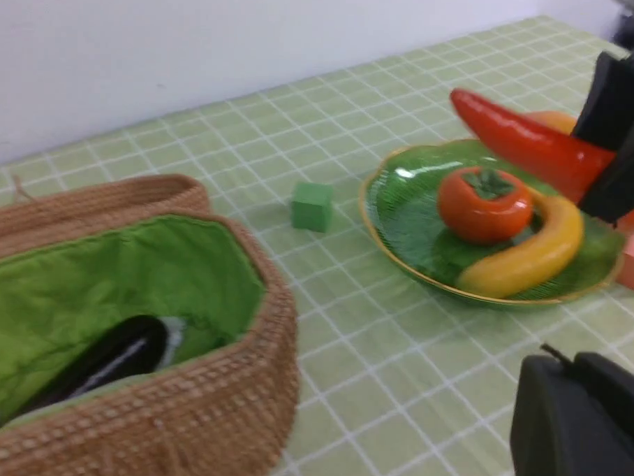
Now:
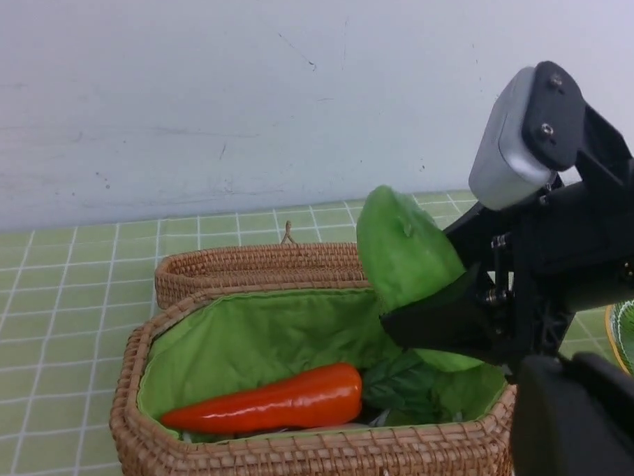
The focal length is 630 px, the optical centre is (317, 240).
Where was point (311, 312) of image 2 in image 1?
[49, 274]
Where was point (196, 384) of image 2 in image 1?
out of view
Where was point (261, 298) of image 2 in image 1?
out of view
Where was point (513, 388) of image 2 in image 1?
[267, 296]
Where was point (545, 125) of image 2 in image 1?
moved
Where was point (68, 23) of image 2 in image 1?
out of view
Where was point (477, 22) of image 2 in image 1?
out of view
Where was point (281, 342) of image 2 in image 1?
[29, 314]
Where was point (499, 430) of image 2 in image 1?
[264, 343]
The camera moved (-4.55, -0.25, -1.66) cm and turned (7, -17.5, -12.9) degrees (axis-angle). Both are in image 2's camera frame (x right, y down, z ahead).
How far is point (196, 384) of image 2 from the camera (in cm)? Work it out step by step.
In image 1: out of view, so can't triangulate
Estimated depth ≈ 46.4 cm
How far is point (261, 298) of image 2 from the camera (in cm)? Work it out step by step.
In image 1: out of view, so can't triangulate
Estimated depth ≈ 47.4 cm
